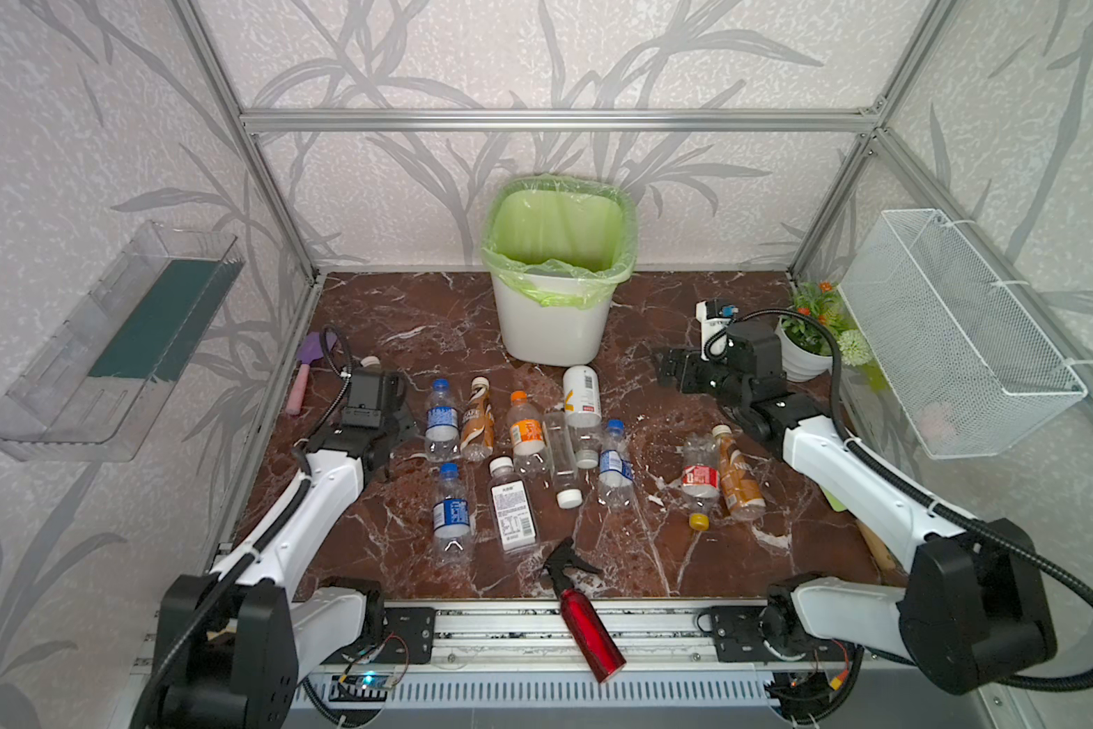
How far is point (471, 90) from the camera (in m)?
0.949
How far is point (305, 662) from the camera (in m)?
0.515
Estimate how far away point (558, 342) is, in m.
1.016
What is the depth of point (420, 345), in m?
1.100
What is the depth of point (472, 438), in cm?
89.5
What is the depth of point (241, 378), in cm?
100.7
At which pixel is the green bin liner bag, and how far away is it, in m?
(566, 242), 1.063 m
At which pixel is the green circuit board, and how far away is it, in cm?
(377, 683), 70.7 cm
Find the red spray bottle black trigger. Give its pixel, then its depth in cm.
(598, 649), 71.5 cm
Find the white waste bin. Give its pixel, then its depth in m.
(533, 330), 0.975 m
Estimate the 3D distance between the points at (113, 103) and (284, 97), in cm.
29.5
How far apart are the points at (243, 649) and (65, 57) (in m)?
0.713
